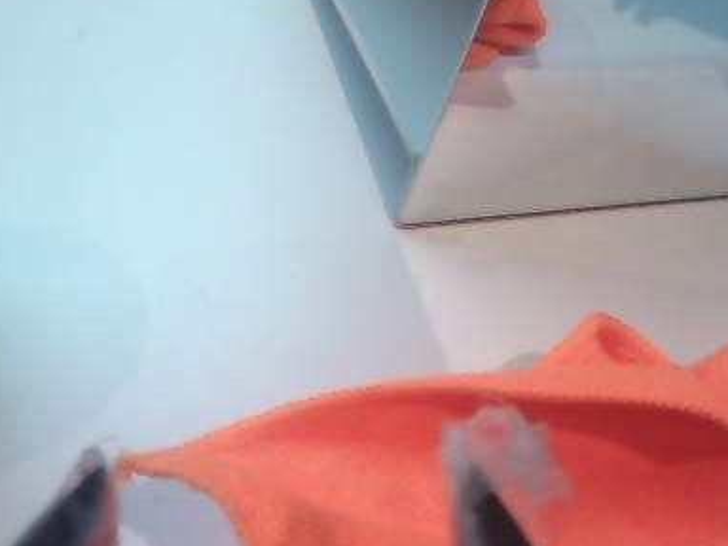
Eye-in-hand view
### Can you tell me the distance from the gripper's fingers to the orange fabric at (x=512, y=23), in cm?
18.5 centimetres

